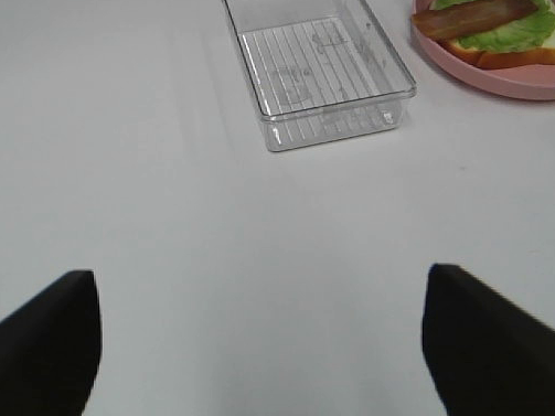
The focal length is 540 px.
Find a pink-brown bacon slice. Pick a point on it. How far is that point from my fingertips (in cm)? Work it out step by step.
Where the fingertips would meet: pixel (259, 305), depth: about 12.1 cm
Pink-brown bacon slice: pixel (454, 21), depth: about 52.6 cm
Forward = object depth - fingertip depth = 52.6 - 12.1 = 40.5 cm
Right of the fingertips: about 18.7 cm
Down from the fingertips: about -16.7 cm
Straight-line distance = sqrt(forward^2 + right^2 + down^2) = sqrt(40.5^2 + 18.7^2 + (-16.7)^2) = 47.6 cm
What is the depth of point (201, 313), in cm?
37.8
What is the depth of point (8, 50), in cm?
57.3
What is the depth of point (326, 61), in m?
0.547
